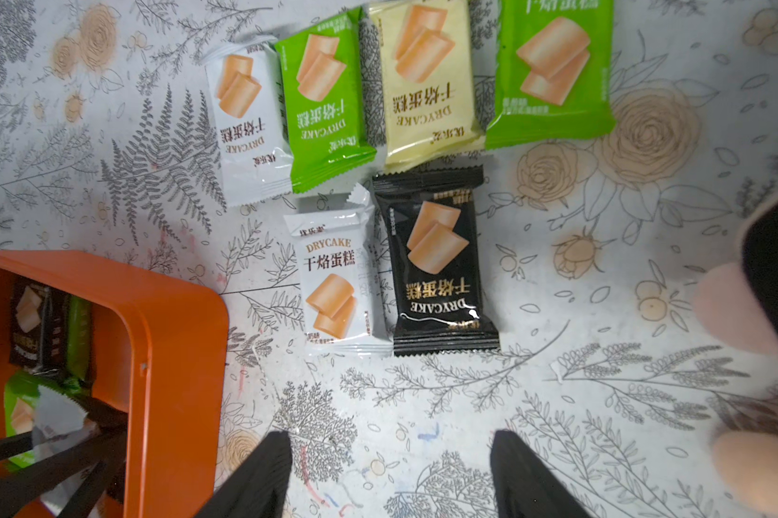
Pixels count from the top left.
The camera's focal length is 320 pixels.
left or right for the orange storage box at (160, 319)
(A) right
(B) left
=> B
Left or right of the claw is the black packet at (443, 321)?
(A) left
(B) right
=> B
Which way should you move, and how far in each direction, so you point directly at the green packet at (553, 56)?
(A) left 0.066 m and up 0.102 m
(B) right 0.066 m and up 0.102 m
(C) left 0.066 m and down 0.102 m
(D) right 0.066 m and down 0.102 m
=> B
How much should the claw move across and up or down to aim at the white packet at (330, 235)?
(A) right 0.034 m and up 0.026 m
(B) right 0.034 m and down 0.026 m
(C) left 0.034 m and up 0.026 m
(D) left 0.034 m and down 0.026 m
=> C
